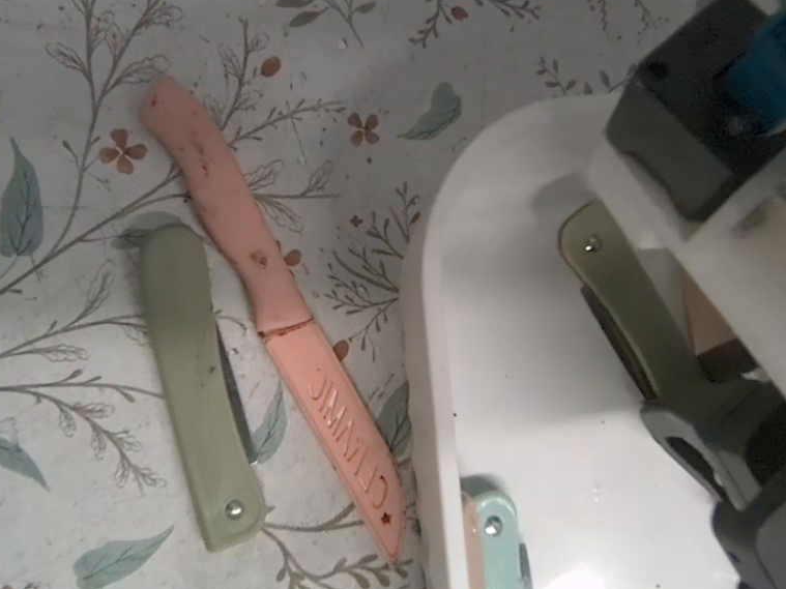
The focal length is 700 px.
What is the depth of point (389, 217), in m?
0.255
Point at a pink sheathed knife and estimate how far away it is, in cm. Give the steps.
Pixel: (176, 118)
Edges: (158, 82), (402, 529)
Apparent span = sqrt((402 - 158)^2 + (529 - 82)^2) = 509 px
Actual span: about 16.4 cm
Distance = focal length * actual span / apparent span = 700 * 16.4 / 509 = 22.6 cm
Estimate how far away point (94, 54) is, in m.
0.235
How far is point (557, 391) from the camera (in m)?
0.262
